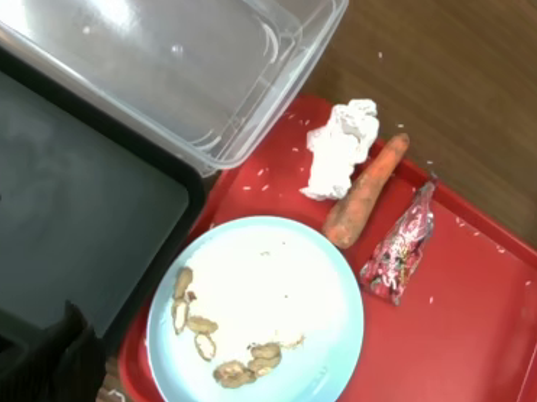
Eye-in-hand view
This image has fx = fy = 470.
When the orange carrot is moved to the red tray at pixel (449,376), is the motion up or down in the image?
down
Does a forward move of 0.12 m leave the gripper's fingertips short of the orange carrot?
Yep
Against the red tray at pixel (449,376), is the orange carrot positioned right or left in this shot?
left
